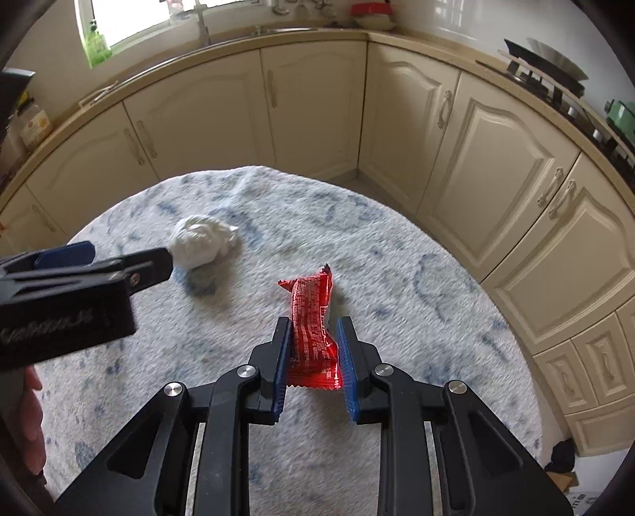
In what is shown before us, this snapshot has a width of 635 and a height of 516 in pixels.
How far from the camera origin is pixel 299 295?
125 millimetres

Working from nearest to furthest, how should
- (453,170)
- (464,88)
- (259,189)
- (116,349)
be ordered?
(116,349) < (259,189) < (464,88) < (453,170)

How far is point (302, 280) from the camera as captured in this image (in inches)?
5.35

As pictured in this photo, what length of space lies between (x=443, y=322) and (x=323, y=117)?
35.66 inches

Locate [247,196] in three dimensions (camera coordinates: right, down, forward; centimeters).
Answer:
(-5.2, -5.3, 19.0)

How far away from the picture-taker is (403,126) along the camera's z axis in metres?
0.766

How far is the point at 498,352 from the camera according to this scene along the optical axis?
11.5 centimetres

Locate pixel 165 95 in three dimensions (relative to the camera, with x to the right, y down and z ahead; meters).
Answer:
(-0.403, -0.457, 0.469)

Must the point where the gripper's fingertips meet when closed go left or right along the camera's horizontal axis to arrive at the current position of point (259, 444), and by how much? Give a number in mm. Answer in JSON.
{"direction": "left", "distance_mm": 29}

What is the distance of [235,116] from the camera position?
650 millimetres

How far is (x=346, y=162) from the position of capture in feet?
3.543

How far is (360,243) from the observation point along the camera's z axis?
164 millimetres

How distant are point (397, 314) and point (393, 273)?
0.092ft

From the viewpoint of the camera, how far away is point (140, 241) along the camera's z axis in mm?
177

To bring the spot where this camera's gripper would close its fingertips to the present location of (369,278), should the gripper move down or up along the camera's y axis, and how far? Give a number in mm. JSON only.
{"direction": "up", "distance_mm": 26}

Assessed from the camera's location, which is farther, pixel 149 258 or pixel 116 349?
pixel 116 349

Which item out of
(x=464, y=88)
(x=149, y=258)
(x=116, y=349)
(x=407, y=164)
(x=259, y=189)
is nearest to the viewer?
(x=149, y=258)

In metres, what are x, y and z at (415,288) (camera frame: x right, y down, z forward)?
(0.065, 0.018, 0.144)

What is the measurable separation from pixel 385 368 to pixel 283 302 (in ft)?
0.269

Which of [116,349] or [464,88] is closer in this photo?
[116,349]

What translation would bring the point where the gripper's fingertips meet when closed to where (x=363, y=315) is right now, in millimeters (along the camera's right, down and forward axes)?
(29, -5, 8)

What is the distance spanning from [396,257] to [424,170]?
81.0 cm

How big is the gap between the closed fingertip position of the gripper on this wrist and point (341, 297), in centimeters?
2.7

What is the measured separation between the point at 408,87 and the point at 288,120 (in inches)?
17.33

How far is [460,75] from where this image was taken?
44.4 cm

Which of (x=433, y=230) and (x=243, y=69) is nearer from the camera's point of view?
(x=243, y=69)

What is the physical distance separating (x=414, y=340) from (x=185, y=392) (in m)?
0.119
